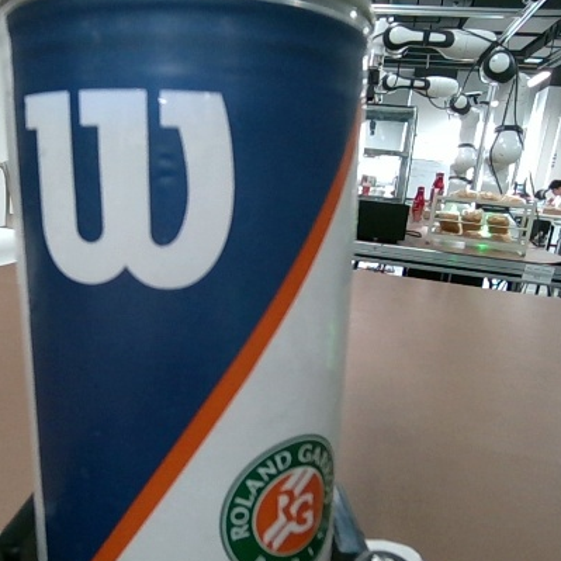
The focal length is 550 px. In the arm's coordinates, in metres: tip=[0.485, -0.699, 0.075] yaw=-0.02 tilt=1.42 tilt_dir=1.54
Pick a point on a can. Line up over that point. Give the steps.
Can: pixel (183, 106)
Where the gripper would land: below the image
Error right in the image ≈ -0.005 m
Error up in the image ≈ -0.067 m (as if seen from straight overhead; perspective puts the point's pixel above the landing spot)
Image right, in the arm's axes = (cos(yaw), sin(yaw)) = (cos(-0.02), sin(-0.02)) = (1.000, -0.020)
Image up, in the arm's axes = (-sin(yaw), cos(yaw)) = (0.020, 1.000)
Move = error right · image right + error up · image up = -0.005 · (1.000, -0.020) + (-0.067) · (0.020, 1.000) = (-0.006, -0.067) m
Target = tip + move = (0.485, -0.699) + (-0.006, -0.067) = (0.479, -0.766) m
Distance to move = √((-0.006)² + (-0.067)²) = 0.067 m
Already lined up (within 0.02 m)? 0.067 ≥ 0.02, so no
